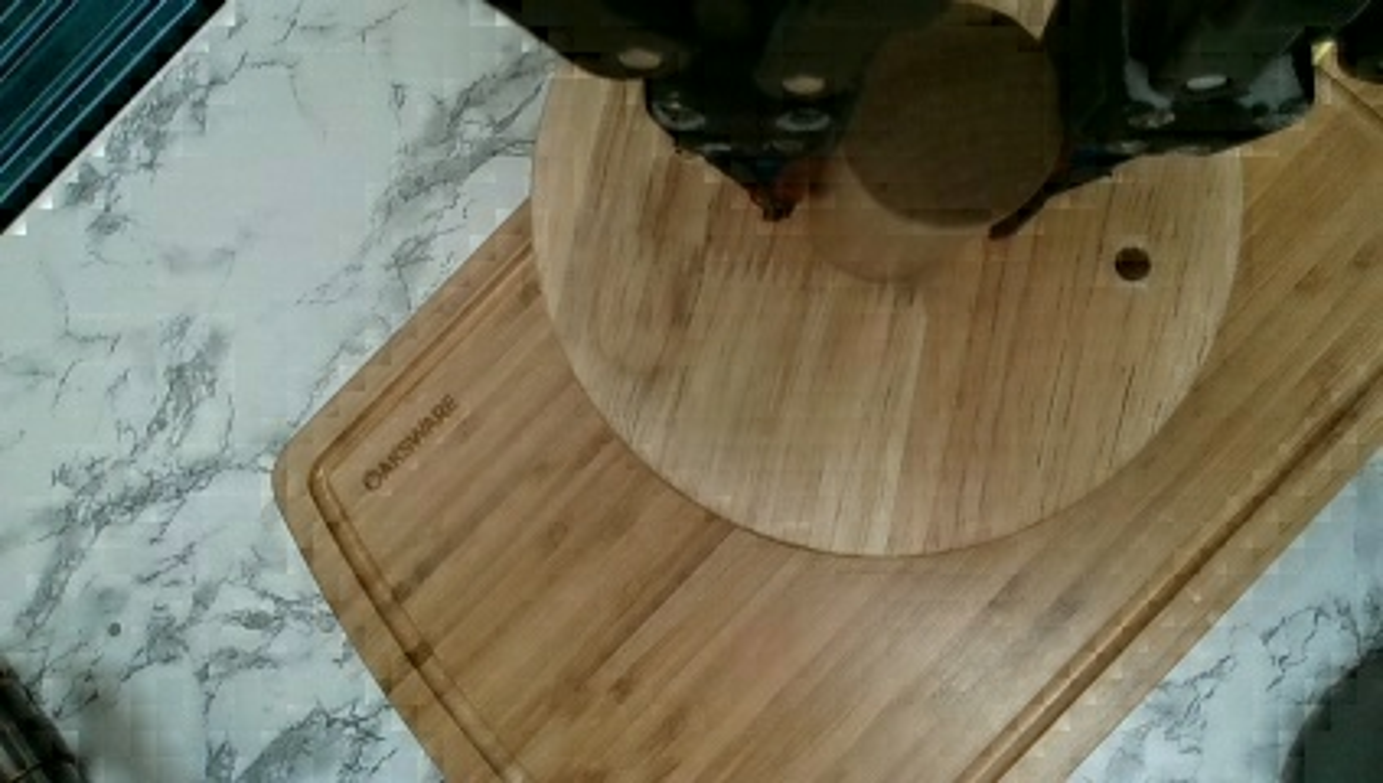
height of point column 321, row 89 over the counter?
It's 0.0 cm up.
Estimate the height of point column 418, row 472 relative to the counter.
Its height is 2.0 cm.
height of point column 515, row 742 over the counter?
Its height is 1.9 cm.
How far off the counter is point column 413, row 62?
Its height is 0.0 cm.
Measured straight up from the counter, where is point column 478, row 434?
It's 1.9 cm up.
